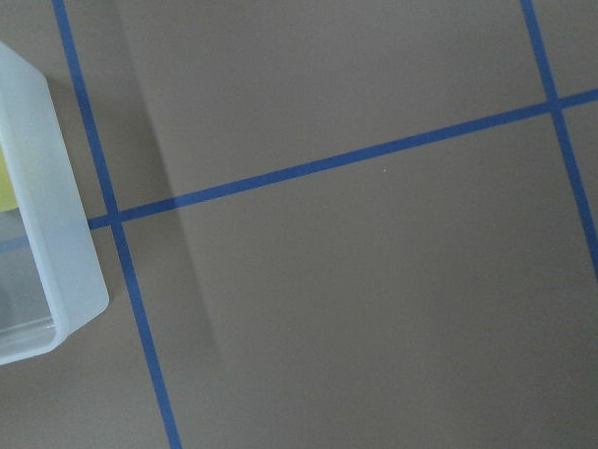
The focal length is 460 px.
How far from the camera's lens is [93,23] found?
1.310ft

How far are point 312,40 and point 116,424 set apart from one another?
14.85 inches

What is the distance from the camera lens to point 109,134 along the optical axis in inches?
15.73

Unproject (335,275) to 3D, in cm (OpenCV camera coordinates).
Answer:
(3.2, 4.4, 40.0)

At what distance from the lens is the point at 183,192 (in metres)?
0.40

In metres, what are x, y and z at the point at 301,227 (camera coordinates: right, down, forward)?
(0.002, 0.003, 0.400)

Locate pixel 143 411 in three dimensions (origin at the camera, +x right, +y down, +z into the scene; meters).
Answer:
(-0.137, 0.163, 0.400)

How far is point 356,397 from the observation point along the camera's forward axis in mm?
401

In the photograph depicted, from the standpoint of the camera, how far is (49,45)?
39.9cm

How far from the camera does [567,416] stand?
0.40 meters

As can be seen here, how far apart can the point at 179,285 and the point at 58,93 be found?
0.20m

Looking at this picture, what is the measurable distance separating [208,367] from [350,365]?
0.409ft

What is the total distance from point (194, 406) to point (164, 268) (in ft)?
0.41

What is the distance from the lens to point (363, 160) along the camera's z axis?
1.312ft

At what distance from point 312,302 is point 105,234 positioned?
19.0cm

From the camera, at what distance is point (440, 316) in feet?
1.31

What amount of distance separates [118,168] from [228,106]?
11.1 centimetres

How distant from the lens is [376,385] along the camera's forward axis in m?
0.40
